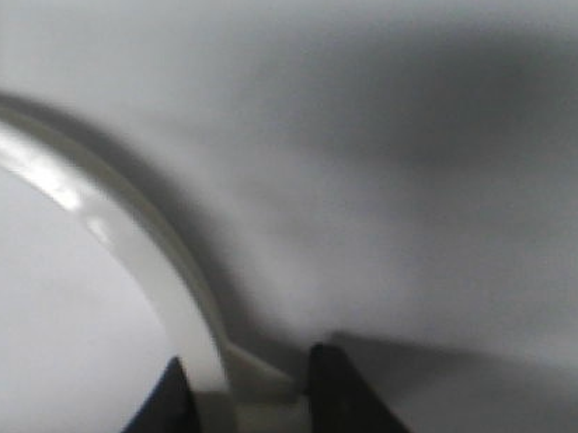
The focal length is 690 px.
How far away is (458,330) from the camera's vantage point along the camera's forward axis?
127 mm

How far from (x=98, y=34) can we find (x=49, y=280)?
0.148 feet

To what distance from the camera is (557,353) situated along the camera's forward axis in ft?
0.42

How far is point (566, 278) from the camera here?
4.95 inches

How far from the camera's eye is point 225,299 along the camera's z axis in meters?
0.13

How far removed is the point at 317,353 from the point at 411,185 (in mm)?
34

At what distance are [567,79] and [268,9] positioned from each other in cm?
5.2

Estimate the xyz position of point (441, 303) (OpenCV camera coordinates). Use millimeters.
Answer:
(27, 16, 126)

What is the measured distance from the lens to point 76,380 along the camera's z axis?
0.13 m

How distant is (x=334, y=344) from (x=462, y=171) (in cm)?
3.8

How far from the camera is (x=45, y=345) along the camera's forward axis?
127mm

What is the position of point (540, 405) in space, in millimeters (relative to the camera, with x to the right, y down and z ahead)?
(46, 34, 129)

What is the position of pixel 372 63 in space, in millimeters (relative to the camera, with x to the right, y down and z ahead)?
(14, -26, 120)

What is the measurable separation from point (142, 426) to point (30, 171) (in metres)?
0.04

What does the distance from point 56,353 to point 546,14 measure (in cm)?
10.5

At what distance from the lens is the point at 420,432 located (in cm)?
13.0

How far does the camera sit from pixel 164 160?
0.401 ft

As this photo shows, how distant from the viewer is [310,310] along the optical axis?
0.13 m
